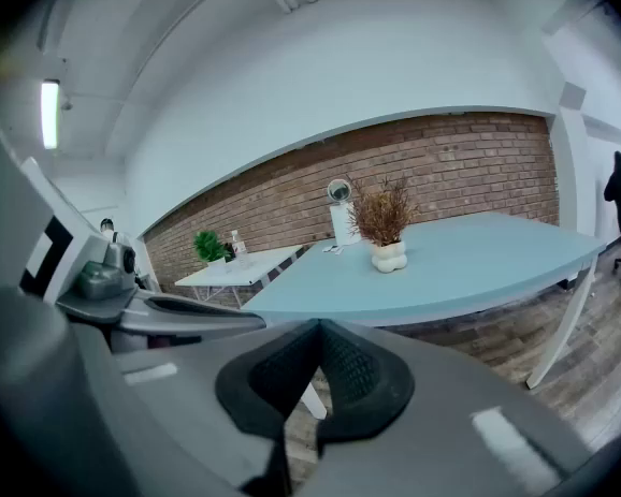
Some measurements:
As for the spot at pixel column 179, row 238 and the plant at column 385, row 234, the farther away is the spot at pixel column 179, row 238.
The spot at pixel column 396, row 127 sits 76.5 cm from the camera.
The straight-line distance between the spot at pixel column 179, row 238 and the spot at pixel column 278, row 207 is 153.0 cm.
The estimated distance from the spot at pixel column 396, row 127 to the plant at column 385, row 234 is 86.3 cm.
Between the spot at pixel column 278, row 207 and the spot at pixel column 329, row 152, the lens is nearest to the spot at pixel column 329, row 152.
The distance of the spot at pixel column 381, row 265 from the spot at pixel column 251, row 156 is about 107.7 cm.
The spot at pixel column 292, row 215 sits 115.9 cm from the camera.
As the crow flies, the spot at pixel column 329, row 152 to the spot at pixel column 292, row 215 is 49.9 cm.
